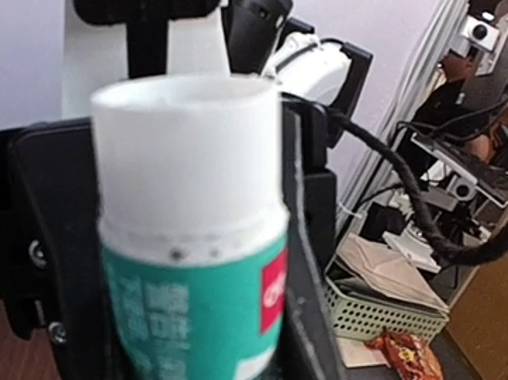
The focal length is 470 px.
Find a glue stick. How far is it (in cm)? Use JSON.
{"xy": [187, 147], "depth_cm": 4.6}
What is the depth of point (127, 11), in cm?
10.1
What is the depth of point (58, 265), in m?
0.075
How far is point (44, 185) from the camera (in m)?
0.089
